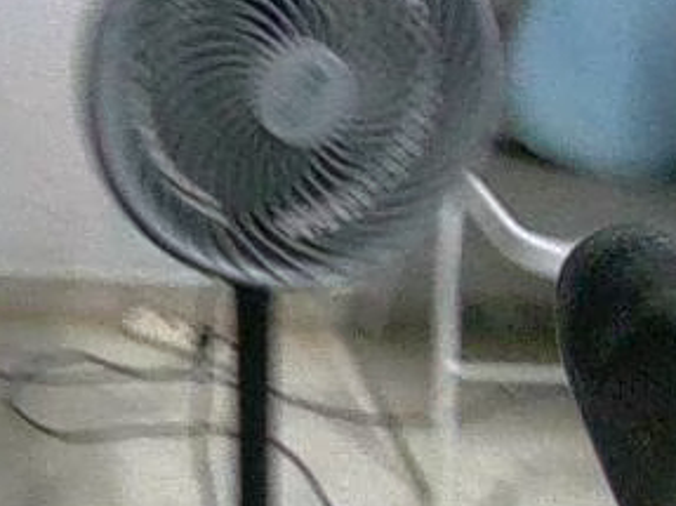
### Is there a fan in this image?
yes

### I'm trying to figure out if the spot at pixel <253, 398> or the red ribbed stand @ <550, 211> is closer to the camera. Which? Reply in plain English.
I can't tell, because I don't see any red ribbed stand.

